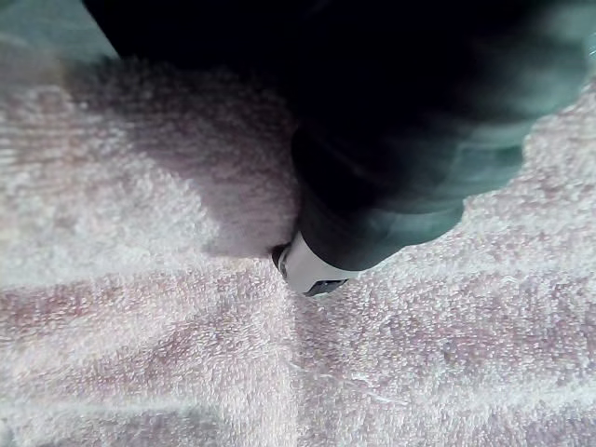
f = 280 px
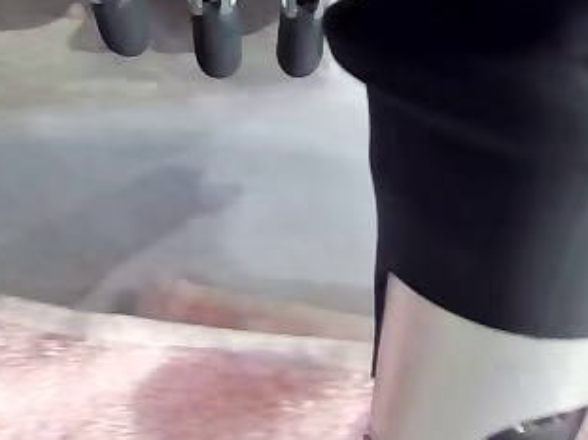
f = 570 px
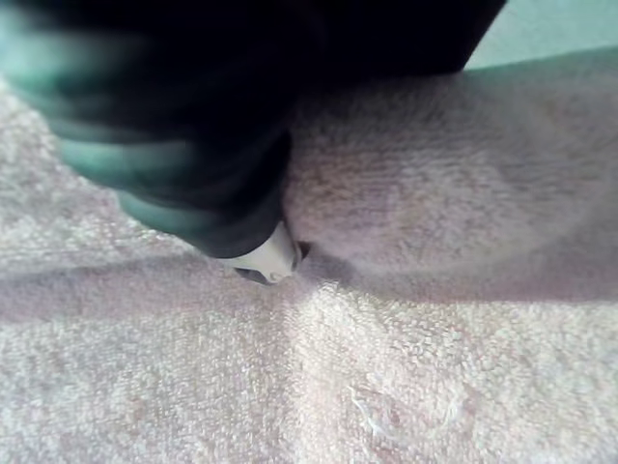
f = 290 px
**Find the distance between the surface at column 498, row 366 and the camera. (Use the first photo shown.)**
12.8 cm

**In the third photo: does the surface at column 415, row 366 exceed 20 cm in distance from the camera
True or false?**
False

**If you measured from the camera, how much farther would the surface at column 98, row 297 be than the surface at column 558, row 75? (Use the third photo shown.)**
3.1 cm

